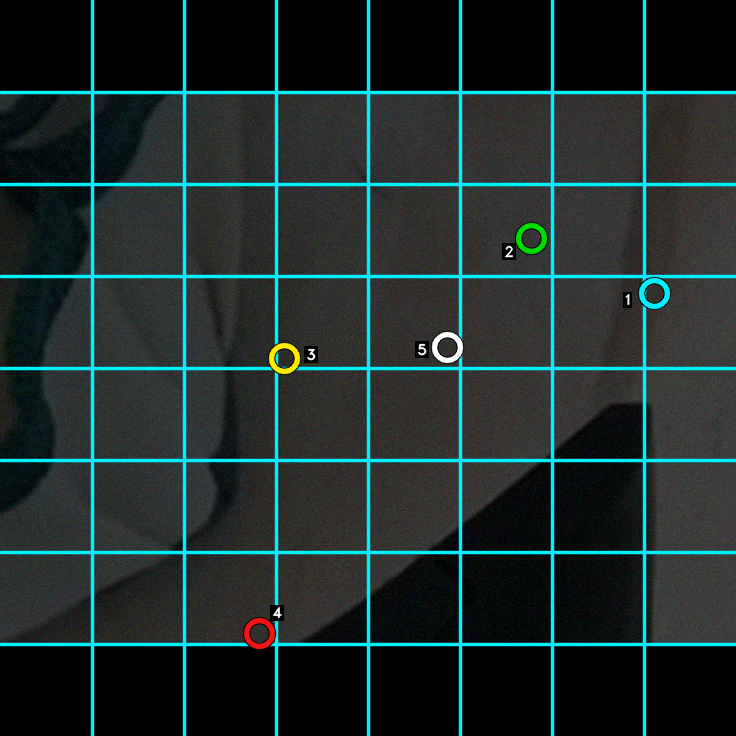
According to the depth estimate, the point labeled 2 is 24.5 centimeters from the camera.
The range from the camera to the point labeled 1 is 24.0 centimeters.
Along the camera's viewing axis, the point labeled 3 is 23.6 centimeters out.
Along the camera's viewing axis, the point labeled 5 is 23.6 centimeters out.
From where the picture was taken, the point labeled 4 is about 21.7 centimeters away.
